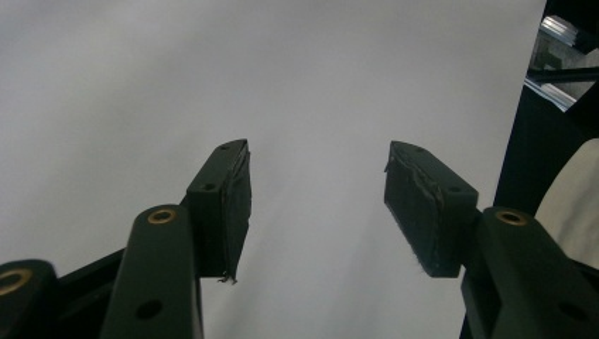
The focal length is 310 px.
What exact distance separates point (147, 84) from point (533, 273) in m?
0.196

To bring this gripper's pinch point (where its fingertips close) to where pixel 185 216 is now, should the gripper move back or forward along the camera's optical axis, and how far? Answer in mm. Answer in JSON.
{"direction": "back", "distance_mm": 32}

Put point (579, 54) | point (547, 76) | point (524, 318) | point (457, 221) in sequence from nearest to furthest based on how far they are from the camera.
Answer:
point (524, 318)
point (457, 221)
point (547, 76)
point (579, 54)

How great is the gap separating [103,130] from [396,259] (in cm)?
18.0

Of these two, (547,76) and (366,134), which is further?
(547,76)

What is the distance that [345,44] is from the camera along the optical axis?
0.226 metres

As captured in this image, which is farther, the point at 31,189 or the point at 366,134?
the point at 366,134

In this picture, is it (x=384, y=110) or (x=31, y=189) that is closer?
(x=31, y=189)

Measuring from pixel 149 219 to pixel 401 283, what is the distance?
148 millimetres

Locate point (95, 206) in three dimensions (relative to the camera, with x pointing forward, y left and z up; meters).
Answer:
(0.153, 0.103, -0.019)

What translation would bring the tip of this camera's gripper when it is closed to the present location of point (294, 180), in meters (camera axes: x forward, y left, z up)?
(0.074, 0.008, -0.011)

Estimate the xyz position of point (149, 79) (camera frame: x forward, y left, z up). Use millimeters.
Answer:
(183, 90, 54)

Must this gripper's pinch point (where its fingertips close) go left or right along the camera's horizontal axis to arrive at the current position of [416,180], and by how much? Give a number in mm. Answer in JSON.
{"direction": "right", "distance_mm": 29}

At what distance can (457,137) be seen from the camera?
0.722ft

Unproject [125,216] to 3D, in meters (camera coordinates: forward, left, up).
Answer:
(0.155, 0.089, -0.024)

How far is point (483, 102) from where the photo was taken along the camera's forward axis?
0.238 metres

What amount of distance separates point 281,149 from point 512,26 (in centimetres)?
25.5

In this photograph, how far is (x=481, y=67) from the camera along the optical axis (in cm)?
25.1

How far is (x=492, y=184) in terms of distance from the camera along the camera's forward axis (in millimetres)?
213

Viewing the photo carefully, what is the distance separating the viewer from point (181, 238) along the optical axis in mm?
69

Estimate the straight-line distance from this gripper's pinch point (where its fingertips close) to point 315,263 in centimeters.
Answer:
8.3

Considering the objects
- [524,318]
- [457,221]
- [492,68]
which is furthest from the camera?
[492,68]

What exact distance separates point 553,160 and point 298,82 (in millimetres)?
305

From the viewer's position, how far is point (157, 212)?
0.079 m

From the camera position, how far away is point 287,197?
17.7 centimetres

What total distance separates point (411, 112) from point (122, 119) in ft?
0.611

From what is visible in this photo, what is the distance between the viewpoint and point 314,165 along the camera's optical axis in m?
0.188
